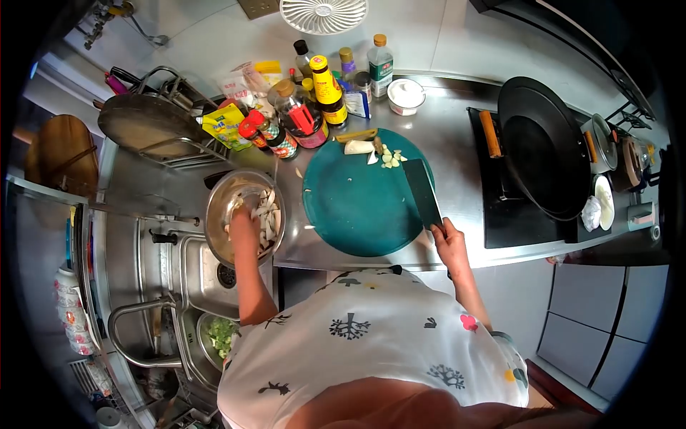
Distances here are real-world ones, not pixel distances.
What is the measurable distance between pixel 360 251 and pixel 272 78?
597 mm

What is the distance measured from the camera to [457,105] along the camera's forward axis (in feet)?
1.963

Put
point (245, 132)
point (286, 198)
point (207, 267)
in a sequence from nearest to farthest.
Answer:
point (245, 132) → point (286, 198) → point (207, 267)

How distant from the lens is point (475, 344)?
0.672 ft

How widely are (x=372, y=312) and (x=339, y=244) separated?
317 millimetres

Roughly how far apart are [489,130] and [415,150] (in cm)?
24.9

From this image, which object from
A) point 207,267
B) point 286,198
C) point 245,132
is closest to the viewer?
point 245,132

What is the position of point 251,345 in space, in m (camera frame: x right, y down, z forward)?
(-0.117, 0.187, 0.223)

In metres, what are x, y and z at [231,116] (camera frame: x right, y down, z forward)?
(-0.307, -0.237, 0.528)

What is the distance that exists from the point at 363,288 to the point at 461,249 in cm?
23.3

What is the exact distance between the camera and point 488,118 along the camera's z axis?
1.170 ft

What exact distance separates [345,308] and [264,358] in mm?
132

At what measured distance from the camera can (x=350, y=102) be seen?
0.564 meters

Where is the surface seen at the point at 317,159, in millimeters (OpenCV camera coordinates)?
(-68, -121, 622)

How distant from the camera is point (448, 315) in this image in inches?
10.00

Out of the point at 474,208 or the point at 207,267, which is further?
the point at 207,267

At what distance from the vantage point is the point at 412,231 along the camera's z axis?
1.807 feet

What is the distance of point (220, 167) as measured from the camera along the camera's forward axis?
0.714m

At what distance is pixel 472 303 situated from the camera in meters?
0.361

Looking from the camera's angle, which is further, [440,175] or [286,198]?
[286,198]

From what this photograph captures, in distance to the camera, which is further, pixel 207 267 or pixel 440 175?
pixel 207 267

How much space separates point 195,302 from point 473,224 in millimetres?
1078

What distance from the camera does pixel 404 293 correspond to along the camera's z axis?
31.3 centimetres
